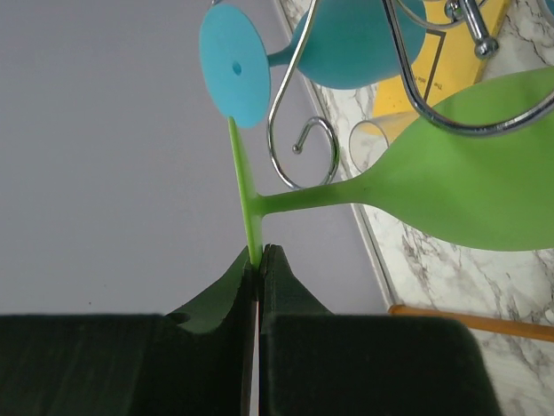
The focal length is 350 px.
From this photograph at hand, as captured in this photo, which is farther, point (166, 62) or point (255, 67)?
point (166, 62)

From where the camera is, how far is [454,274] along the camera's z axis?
53.4cm

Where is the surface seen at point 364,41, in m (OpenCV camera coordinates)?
(0.063, -0.121, 0.252)

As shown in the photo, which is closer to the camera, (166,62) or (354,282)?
(166,62)

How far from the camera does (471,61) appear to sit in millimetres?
407

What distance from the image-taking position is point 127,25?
2.018 feet

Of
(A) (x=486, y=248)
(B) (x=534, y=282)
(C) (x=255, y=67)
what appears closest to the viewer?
(A) (x=486, y=248)

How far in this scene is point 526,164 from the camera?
4.72 inches

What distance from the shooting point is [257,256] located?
0.122 metres

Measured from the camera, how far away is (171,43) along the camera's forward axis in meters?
0.641

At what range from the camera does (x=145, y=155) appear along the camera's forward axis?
0.580m

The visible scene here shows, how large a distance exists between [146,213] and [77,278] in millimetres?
136

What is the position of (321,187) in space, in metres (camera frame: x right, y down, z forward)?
(0.019, -0.009, 0.148)

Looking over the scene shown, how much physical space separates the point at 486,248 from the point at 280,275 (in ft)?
0.324

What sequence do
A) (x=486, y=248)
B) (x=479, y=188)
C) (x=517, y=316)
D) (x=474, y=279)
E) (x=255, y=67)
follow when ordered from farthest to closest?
(x=474, y=279), (x=517, y=316), (x=255, y=67), (x=486, y=248), (x=479, y=188)

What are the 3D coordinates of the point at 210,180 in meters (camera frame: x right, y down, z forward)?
(-0.116, -0.048, 0.615)

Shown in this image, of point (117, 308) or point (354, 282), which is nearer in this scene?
point (117, 308)

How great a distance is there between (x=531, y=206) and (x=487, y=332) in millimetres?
480

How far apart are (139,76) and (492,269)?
635mm

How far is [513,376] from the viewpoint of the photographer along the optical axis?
491 millimetres

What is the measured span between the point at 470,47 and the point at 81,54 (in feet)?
1.901

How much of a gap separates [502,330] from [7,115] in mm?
762

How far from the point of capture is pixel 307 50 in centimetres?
24.6
